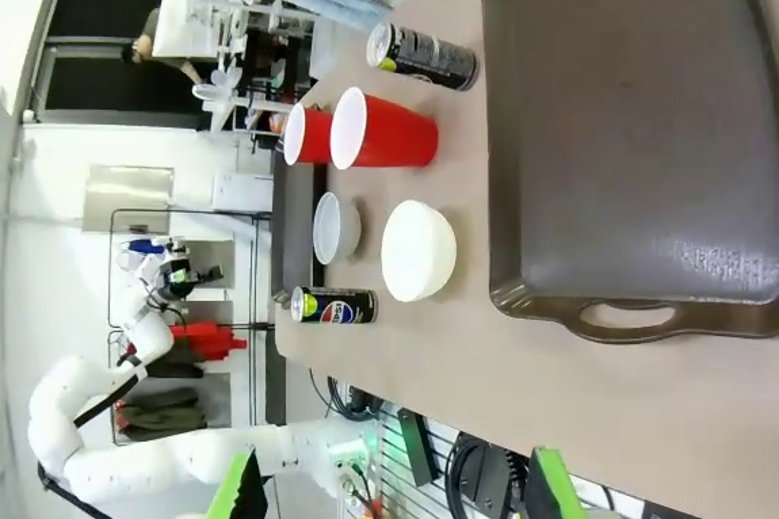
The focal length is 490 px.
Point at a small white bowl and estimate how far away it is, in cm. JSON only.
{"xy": [336, 231], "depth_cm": 72.6}
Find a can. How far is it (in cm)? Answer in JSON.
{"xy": [403, 50], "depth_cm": 44.2}
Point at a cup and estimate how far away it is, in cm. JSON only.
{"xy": [375, 132], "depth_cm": 51.2}
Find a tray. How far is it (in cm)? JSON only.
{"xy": [644, 179], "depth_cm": 32.2}
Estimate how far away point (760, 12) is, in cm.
20.8
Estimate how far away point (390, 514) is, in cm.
97.2
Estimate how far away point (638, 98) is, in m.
0.316
